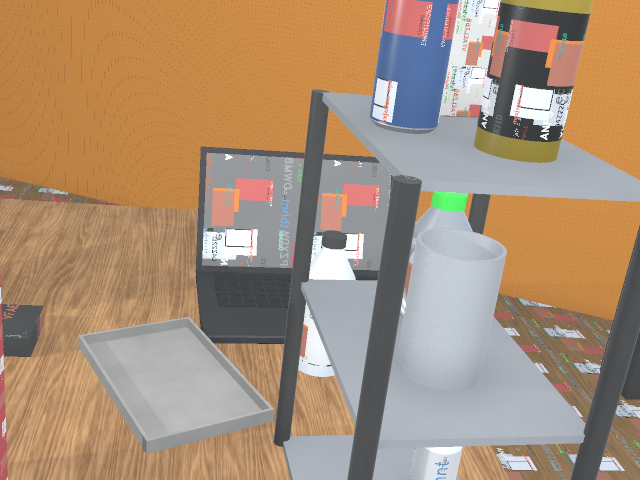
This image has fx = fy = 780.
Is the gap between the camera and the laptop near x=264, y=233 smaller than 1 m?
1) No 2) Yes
1) No

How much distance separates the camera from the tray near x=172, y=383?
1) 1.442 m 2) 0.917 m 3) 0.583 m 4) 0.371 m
2) 0.917 m

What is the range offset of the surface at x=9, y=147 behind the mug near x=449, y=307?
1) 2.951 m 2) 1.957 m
1) 2.951 m

